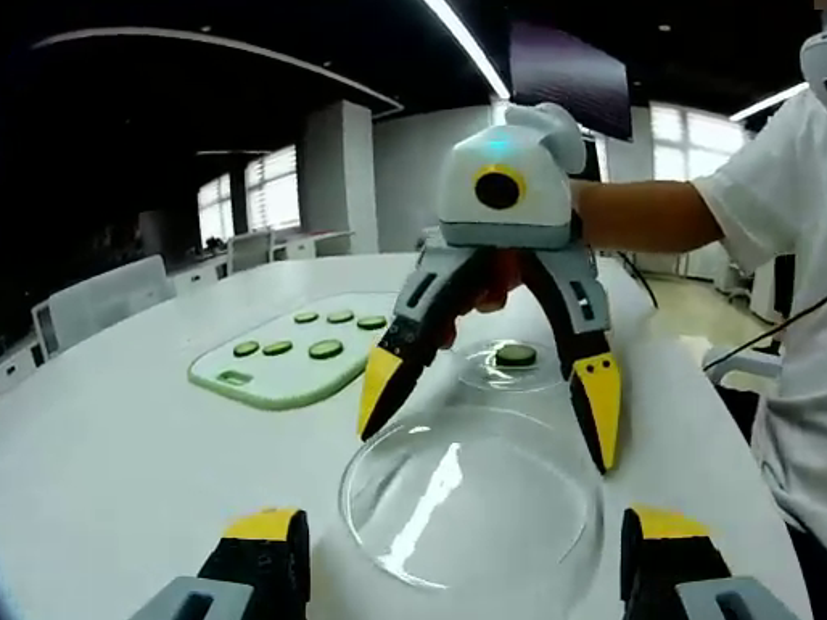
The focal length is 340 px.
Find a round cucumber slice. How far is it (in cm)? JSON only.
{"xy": [514, 356], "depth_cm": 25.8}
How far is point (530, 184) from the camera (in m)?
0.154
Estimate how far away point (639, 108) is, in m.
3.402
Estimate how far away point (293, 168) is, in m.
4.028
